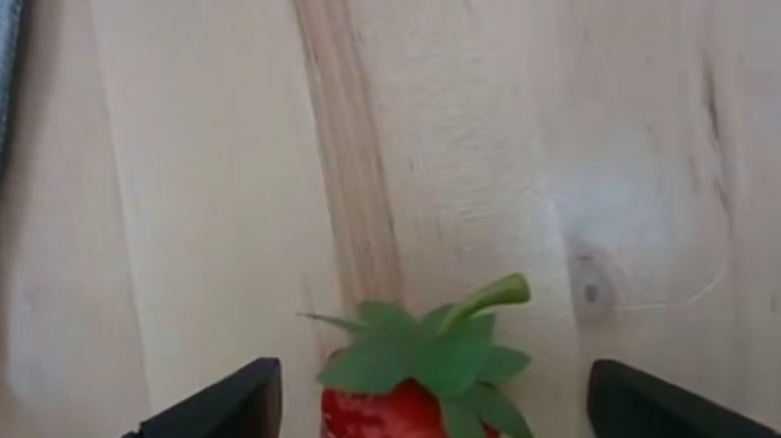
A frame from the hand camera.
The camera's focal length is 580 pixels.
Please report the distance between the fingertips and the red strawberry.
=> Distance is 0.008 m.
